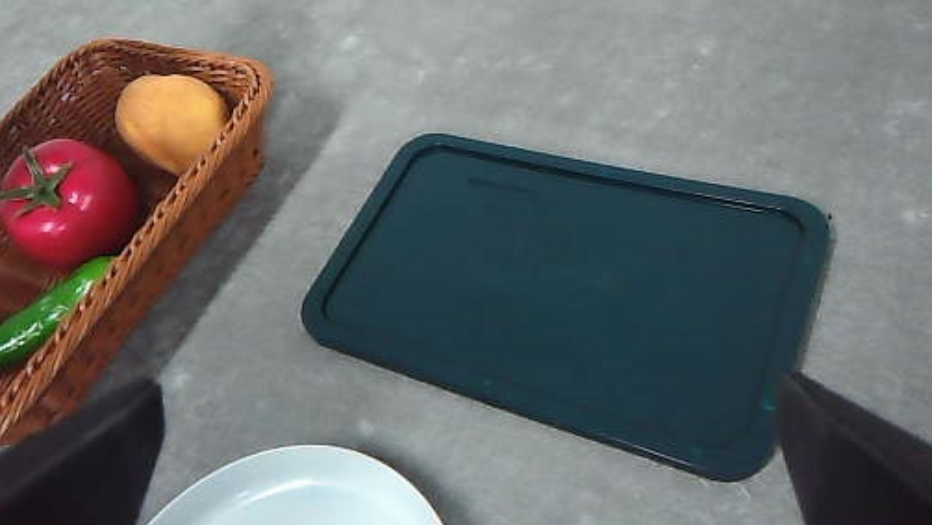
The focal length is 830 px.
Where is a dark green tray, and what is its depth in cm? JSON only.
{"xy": [621, 307], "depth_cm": 44.6}
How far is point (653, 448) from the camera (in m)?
0.392
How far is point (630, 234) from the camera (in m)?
0.474
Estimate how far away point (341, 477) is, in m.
0.414
